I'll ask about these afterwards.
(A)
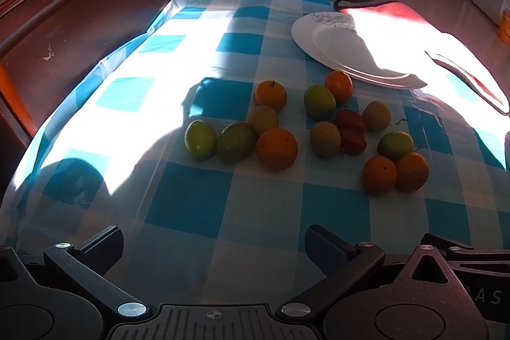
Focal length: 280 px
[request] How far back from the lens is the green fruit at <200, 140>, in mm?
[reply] The camera is 217 millimeters from the green fruit at <200, 140>.
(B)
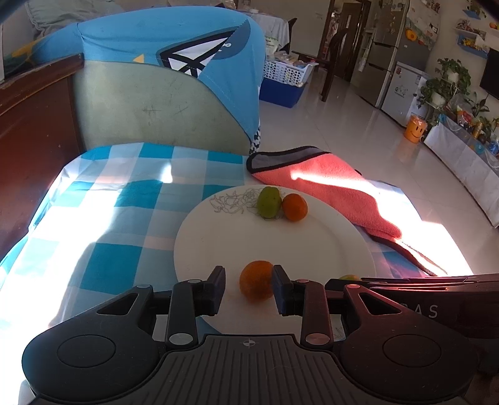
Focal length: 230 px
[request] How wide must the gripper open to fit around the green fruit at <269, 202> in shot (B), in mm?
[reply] I'd say 28 millimeters.
